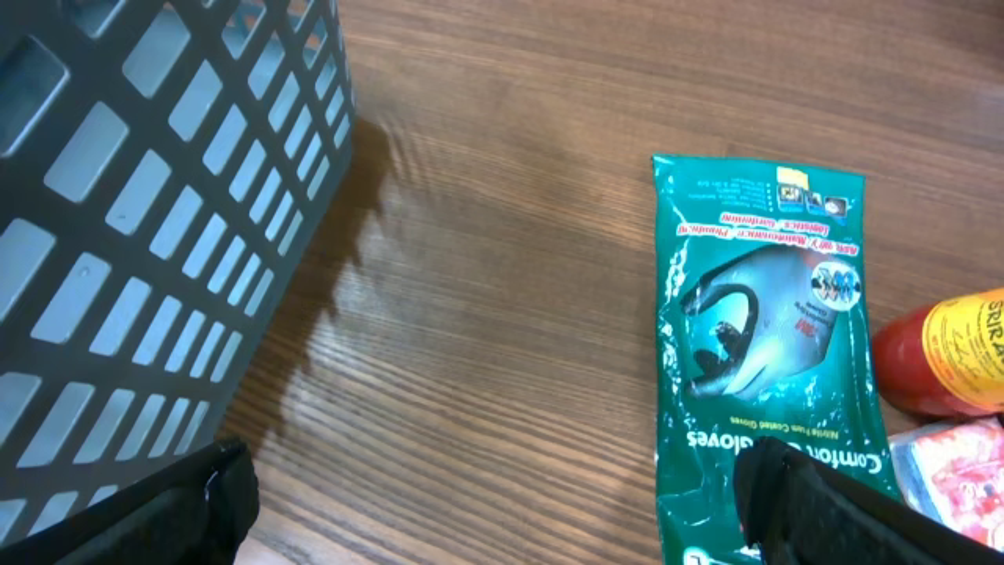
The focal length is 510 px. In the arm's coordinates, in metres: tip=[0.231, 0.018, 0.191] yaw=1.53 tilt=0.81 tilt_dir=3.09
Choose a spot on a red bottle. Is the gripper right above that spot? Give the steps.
Red bottle: at (938, 347)
Going straight down, the gripper lands at: (496, 469)
Offset right in the image: about 0.229 m
Offset up in the image: about 0.060 m
Image right, in the arm's axes = (cos(yaw), sin(yaw)) = (cos(1.53), sin(1.53)) = (0.041, 0.999)
Image up, in the arm's axes = (-sin(yaw), cos(yaw)) = (-0.999, 0.041)
Move = offset right * image right + offset up * image up = 0.229 * (0.041, 0.999) + 0.060 * (-0.999, 0.041) = (-0.051, 0.231) m
Target = tip + move = (0.231, 0.018) + (-0.051, 0.231) = (0.180, 0.249) m
Distance to move = sqrt((-0.051)^2 + 0.231^2) = 0.237 m
Lined up (within 0.02 m)? 0.237 >= 0.02, so no
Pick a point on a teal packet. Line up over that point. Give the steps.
Teal packet: at (761, 320)
Going straight down, the gripper lands at: (496, 469)
Offset right in the image: about 0.157 m
Offset up in the image: about 0.084 m
Image right, in the arm's axes = (cos(yaw), sin(yaw)) = (cos(1.53), sin(1.53)) = (0.041, 0.999)
Image up, in the arm's axes = (-sin(yaw), cos(yaw)) = (-0.999, 0.041)
Move = offset right * image right + offset up * image up = 0.157 * (0.041, 0.999) + 0.084 * (-0.999, 0.041) = (-0.077, 0.160) m
Target = tip + move = (0.231, 0.018) + (-0.077, 0.160) = (0.154, 0.178) m
Distance to move = sqrt((-0.077)^2 + 0.160^2) = 0.178 m
Lined up before the move (within 0.02 m)? 0.178 >= 0.02, so no
